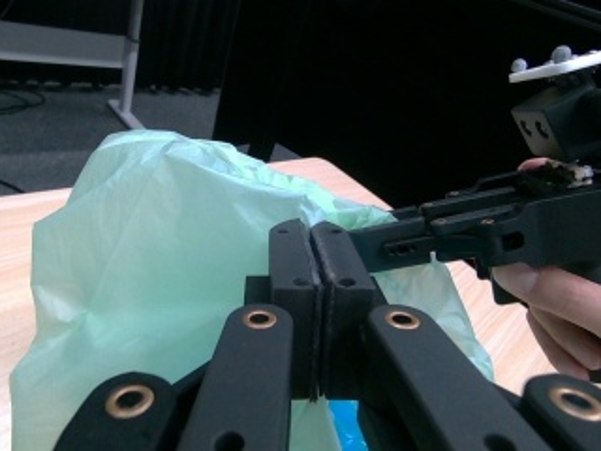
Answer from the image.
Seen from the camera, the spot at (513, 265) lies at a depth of 202 mm.
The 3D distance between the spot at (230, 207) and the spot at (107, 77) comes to 2481 mm.
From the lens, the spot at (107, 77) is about 2225 mm away.
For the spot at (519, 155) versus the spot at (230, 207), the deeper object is the spot at (519, 155).
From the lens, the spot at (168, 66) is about 2434 mm away.
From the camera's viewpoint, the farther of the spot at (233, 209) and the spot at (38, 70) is the spot at (38, 70).
